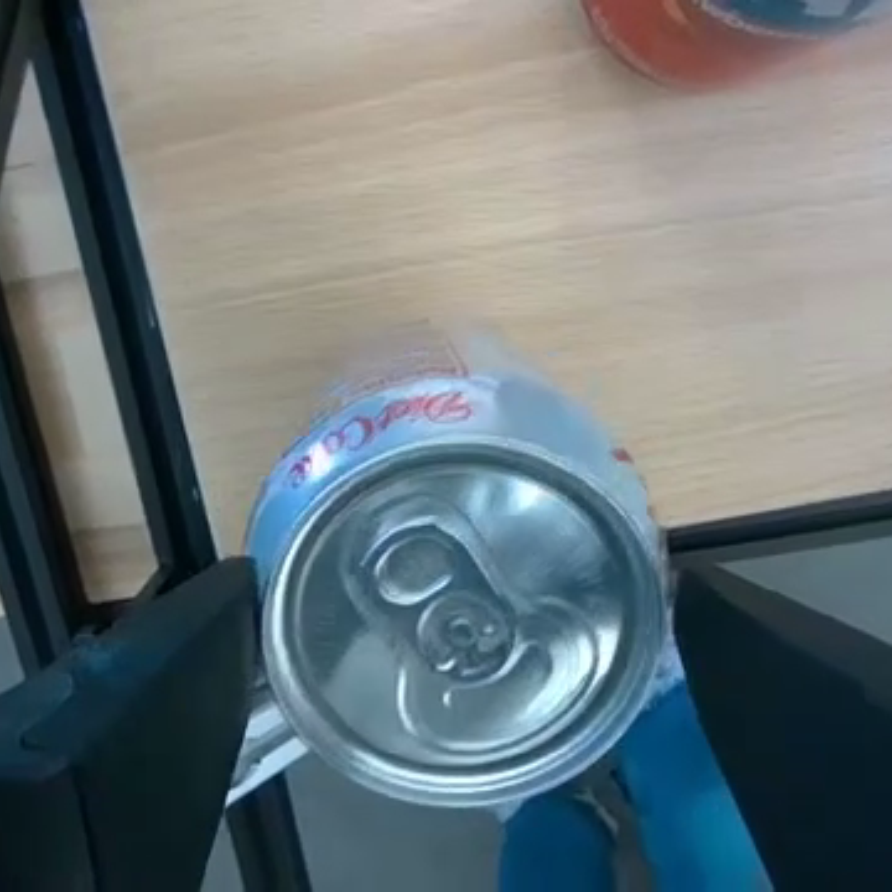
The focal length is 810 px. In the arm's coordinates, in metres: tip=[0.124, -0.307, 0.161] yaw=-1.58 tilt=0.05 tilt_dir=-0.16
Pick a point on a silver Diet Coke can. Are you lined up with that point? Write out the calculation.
Silver Diet Coke can: at (452, 536)
Going straight down, the gripper lands at: (470, 593)
Offset right in the image: about -0.003 m
Offset up in the image: about 0.010 m
Image right, in the arm's axes = (cos(yaw), sin(yaw)) = (cos(-1.58), sin(-1.58)) = (-0.009, -1.000)
Image up, in the arm's axes = (-sin(yaw), cos(yaw)) = (1.000, -0.009)
Move = offset right * image right + offset up * image up = -0.003 * (-0.009, -1.000) + 0.010 * (1.000, -0.009) = (0.010, 0.003) m
New position = tip + move = (0.124, -0.307) + (0.010, 0.003) = (0.134, -0.304) m
Length of the move = sqrt(0.010^2 + 0.003^2) = 0.010 m
Lined up (within 0.02 m)? 0.010 < 0.02, so yes
